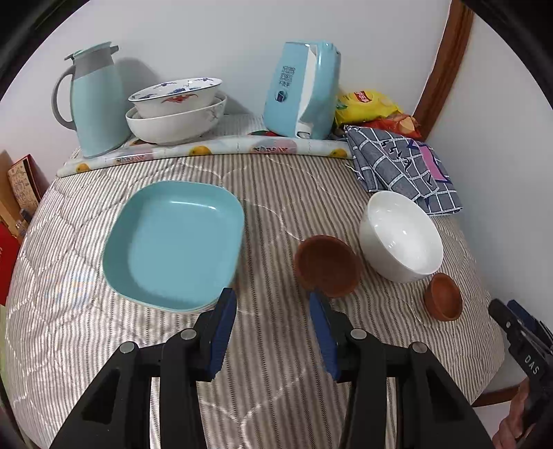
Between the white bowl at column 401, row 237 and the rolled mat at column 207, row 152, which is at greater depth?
The rolled mat is more distant.
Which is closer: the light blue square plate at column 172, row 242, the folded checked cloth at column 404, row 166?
The light blue square plate.
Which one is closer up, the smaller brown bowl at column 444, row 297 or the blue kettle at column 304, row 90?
Closer: the smaller brown bowl
